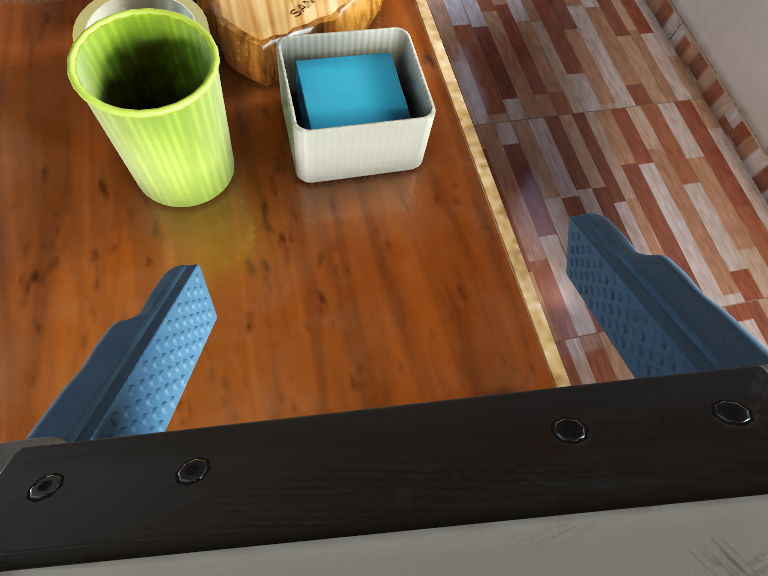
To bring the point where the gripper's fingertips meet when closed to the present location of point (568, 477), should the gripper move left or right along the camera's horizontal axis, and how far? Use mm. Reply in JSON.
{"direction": "right", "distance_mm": 22}

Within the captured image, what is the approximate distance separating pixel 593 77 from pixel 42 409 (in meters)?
1.631

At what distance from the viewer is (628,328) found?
0.121 m

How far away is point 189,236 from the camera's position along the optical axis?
0.376 metres

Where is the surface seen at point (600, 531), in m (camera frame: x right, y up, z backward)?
(0.023, -0.026, -0.056)

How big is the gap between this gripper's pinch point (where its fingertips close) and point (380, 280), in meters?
0.214

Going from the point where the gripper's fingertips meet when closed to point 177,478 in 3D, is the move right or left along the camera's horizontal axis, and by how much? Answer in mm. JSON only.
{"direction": "left", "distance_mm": 28}

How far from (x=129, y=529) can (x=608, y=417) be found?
0.205ft

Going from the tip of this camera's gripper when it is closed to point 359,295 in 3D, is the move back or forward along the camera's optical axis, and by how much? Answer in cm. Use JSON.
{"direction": "forward", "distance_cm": 20.8}

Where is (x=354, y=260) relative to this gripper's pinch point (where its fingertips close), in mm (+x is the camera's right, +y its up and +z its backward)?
(-22, 14, -219)

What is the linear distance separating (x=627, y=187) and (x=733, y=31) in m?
0.535

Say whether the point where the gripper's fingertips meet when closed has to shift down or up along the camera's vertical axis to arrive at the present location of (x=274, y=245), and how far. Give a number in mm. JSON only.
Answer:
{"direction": "up", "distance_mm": 24}

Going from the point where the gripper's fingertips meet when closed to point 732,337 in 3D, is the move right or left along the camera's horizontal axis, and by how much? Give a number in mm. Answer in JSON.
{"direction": "right", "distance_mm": 65}

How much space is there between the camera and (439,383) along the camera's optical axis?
0.352 meters

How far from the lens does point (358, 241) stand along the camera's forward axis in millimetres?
389

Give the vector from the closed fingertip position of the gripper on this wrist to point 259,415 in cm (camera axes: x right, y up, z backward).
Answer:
(-7.8, -8.5, -16.7)

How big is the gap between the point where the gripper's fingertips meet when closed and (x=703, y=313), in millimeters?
86

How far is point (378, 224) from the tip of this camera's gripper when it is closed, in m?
0.237

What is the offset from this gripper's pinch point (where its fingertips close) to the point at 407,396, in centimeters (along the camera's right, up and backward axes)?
(1.5, -7.7, -18.2)

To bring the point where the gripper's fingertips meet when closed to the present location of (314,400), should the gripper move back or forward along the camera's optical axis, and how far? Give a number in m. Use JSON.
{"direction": "forward", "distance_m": 0.175}
